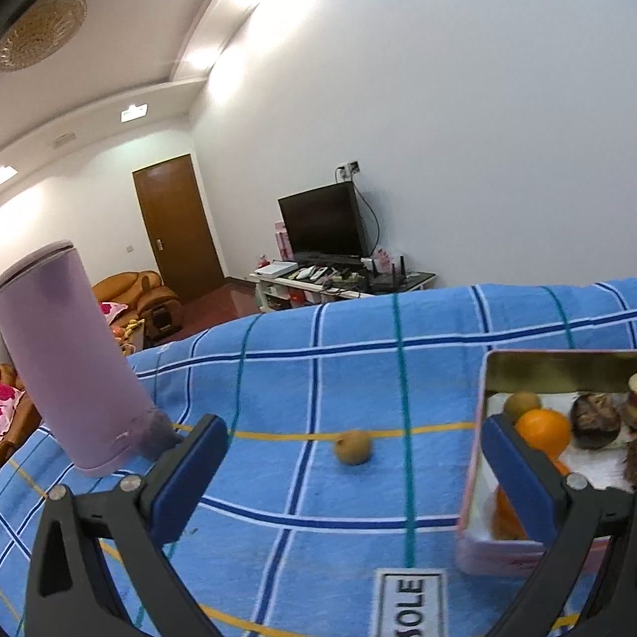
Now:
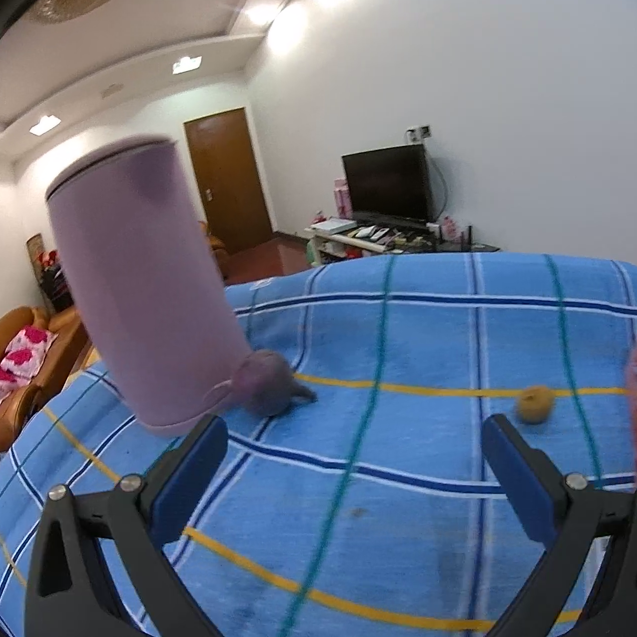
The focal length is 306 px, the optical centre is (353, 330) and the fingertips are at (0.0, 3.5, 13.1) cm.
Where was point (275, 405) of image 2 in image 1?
[156, 452]
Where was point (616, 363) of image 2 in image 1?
[468, 396]
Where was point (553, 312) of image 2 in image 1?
[392, 353]
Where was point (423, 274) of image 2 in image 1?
[274, 331]
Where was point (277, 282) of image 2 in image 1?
[173, 347]
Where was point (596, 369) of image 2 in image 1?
[442, 405]
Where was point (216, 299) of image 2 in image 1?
[119, 367]
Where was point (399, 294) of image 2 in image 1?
[252, 352]
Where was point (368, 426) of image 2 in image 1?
[219, 467]
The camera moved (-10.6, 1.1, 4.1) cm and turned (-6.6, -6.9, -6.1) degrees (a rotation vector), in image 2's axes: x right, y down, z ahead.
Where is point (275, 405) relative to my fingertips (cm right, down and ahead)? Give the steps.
Same point in image 1: (156, 452)
Lens distortion: too large to triangulate
Depth by eye ≈ 21.4 cm
Right of the camera ≈ -5.7 cm
Down from the camera ≈ 5.5 cm
Offset = (right, down, depth) - fingertips = (-5.7, 5.5, 21.4) - (0.0, 3.5, 13.1) = (-5.7, 2.0, 8.3) cm
Is that point where the fingertips would close? no
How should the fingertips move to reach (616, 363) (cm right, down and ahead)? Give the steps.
Same point in image 1: (468, 396)
Lens distortion: too large to triangulate
Depth by eye ≈ 18.9 cm
Right of the camera ≈ 22.5 cm
Down from the camera ≈ 2.8 cm
Offset = (right, down, depth) - fingertips = (22.5, 2.8, 18.9) - (0.0, 3.5, 13.1) = (22.5, -0.7, 5.8) cm
Is that point where the fingertips would close? no
